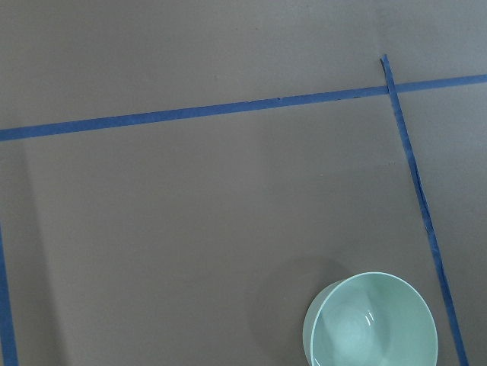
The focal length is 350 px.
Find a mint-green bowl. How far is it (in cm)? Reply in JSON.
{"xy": [369, 319], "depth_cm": 33.6}
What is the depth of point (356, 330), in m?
0.33
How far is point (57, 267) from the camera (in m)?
0.29
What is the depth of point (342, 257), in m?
0.34
